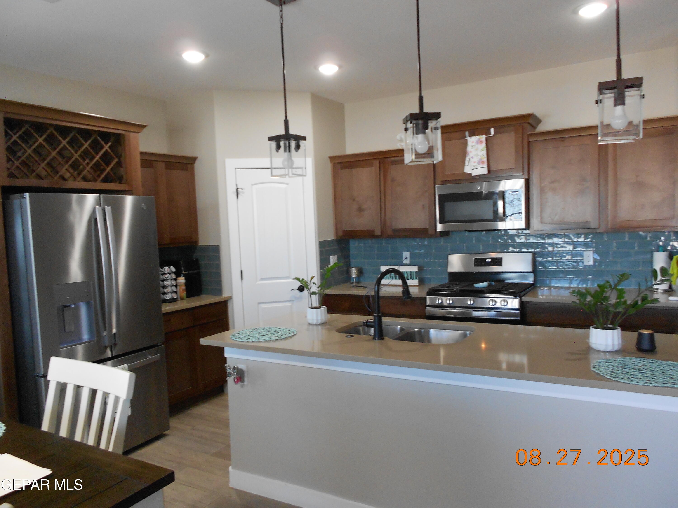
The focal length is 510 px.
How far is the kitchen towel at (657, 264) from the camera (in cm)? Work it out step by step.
Edge pixels: (661, 251), (661, 290)
Physical size ≈ 30.4 cm
Size in pixels = 290 − 251 = 39 px
Depth = focal length × physical size / size in pixels = 510 × 30.4 / 39 = 397.5 cm
